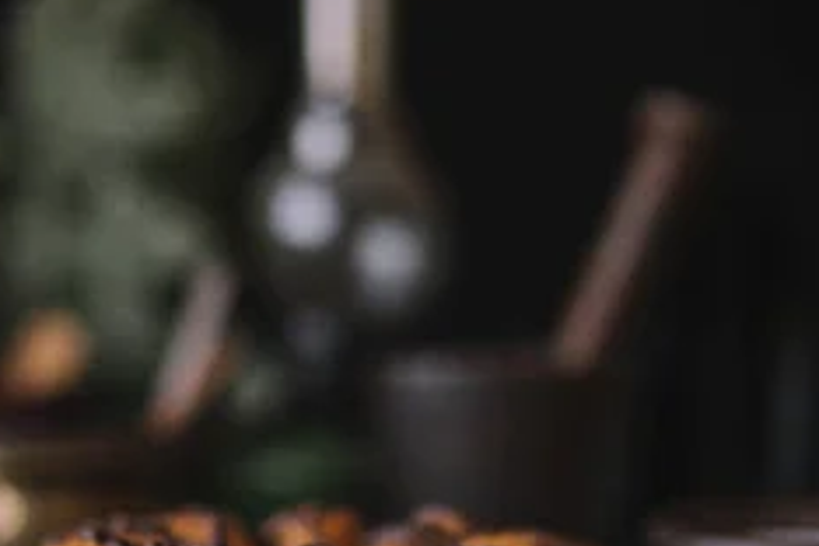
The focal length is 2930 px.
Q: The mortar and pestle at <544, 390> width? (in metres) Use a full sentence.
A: The span of the mortar and pestle at <544, 390> from edge to edge is 0.086 metres.
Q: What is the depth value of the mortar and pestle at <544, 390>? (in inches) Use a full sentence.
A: The mortar and pestle at <544, 390> has a depth from the camera of 43.2 inches.
